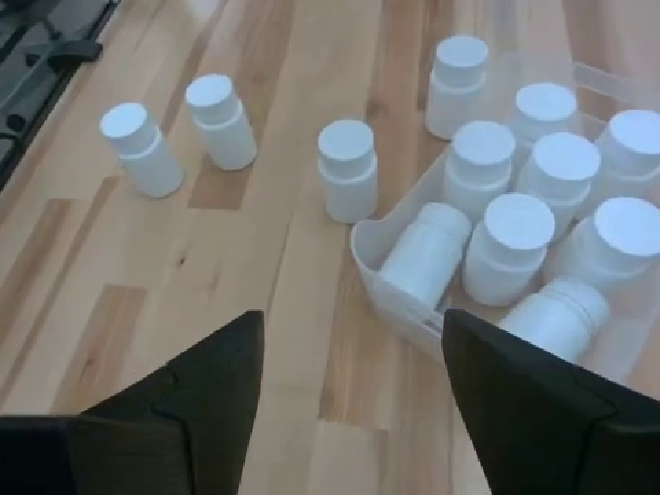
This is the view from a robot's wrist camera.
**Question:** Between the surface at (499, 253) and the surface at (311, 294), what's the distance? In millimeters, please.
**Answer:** It's about 128 mm.

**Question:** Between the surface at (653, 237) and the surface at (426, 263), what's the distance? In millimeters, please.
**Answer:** It's about 112 mm.

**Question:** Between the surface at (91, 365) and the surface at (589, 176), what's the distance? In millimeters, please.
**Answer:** It's about 332 mm.

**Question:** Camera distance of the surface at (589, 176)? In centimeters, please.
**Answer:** Approximately 24.7 cm.

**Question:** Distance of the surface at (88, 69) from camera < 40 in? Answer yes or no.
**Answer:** Yes

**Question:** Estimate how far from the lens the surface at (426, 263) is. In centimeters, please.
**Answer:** The surface at (426, 263) sits about 26.7 cm away.

